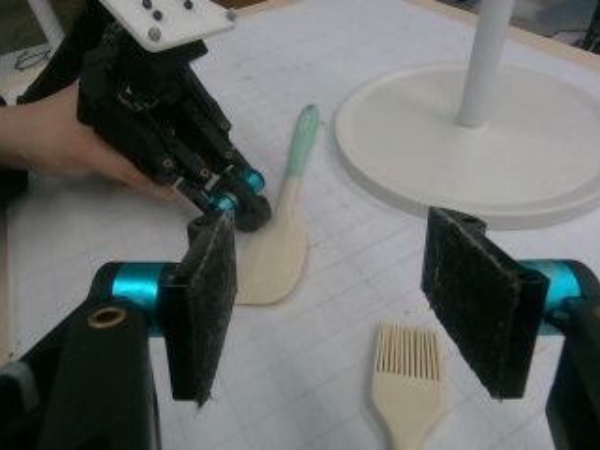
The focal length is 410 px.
The spot at (x=75, y=321) has a depth from the camera of six centimetres.
The camera sees the spot at (x=19, y=21) at a depth of two hundred twelve centimetres.
Of the spot at (x=411, y=248) and the spot at (x=469, y=420), the camera is closer to the spot at (x=469, y=420).
Comparing the spot at (x=522, y=329) and the spot at (x=263, y=162), the more distant object is the spot at (x=263, y=162).
The spot at (x=12, y=195) is at a depth of thirty centimetres.
The straight-line distance between the spot at (x=411, y=248) and the spot at (x=12, y=195) is twenty-nine centimetres.
